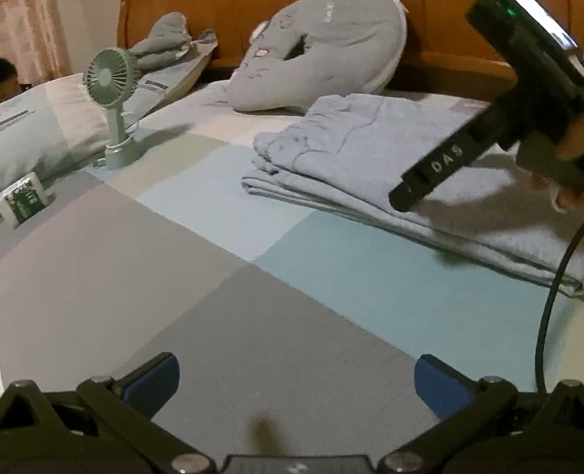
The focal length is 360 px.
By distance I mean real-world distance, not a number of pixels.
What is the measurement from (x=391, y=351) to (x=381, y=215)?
12.3 centimetres

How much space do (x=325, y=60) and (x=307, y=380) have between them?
50.4 cm

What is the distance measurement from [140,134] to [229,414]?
0.682m

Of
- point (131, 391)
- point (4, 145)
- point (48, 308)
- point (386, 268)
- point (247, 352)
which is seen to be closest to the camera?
point (131, 391)

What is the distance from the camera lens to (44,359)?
248 mm

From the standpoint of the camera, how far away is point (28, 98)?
621 mm

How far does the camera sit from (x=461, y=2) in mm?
473

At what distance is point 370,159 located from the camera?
1.119ft

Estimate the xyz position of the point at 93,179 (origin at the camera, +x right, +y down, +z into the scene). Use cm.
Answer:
(-34.3, -10.7, 55.8)

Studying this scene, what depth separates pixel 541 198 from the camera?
9.72 inches

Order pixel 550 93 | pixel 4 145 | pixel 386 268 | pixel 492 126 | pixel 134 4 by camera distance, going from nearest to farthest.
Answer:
pixel 550 93 < pixel 492 126 < pixel 386 268 < pixel 4 145 < pixel 134 4

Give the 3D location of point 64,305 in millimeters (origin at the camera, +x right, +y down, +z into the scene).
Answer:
(-225, 63, 301)

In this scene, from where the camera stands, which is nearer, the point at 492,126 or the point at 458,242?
the point at 492,126

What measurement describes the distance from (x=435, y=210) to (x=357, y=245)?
0.228ft

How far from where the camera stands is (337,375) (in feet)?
0.654

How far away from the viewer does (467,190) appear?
26.7 cm

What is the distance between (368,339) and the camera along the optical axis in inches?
8.49

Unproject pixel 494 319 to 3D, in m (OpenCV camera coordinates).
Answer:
(0.133, 0.052, 0.206)

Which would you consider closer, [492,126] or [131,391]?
[131,391]

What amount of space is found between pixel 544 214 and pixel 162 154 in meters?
0.549

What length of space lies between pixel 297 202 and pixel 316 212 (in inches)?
1.00

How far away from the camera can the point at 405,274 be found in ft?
0.835

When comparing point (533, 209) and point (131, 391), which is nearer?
point (131, 391)
